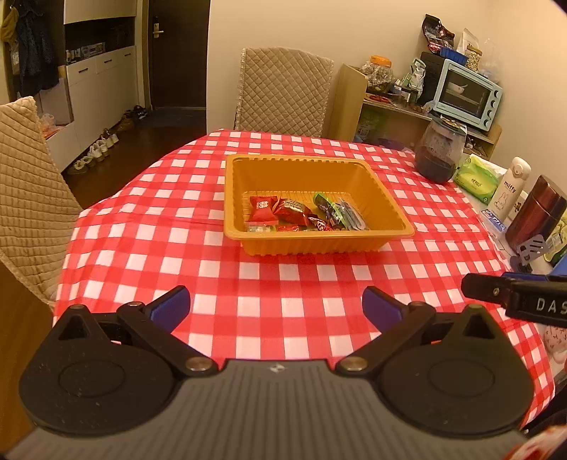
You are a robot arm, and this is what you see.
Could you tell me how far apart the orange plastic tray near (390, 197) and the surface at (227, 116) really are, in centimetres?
127.7
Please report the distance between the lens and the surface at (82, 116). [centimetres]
167.5
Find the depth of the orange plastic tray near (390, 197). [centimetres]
41.9
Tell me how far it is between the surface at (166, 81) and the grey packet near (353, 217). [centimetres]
319.3
